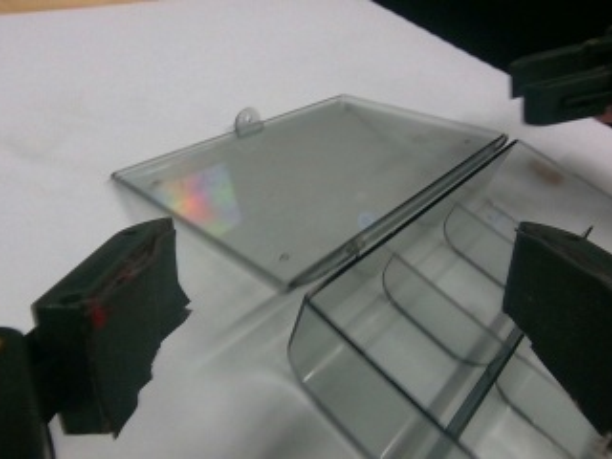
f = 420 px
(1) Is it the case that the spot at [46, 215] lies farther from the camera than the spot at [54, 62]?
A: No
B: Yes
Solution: A
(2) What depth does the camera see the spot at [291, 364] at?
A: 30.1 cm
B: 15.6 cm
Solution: B
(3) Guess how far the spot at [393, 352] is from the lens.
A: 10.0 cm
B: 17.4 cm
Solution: B
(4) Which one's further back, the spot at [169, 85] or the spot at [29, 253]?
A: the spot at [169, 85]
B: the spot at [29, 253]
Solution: A
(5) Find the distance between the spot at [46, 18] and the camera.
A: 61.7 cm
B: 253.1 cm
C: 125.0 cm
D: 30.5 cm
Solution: D
